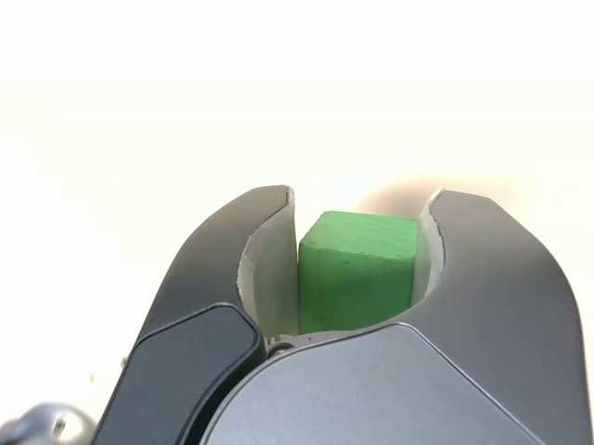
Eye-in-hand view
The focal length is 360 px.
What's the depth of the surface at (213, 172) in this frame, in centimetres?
30.2
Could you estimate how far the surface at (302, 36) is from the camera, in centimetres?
26.6
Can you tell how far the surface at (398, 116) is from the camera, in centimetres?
27.0
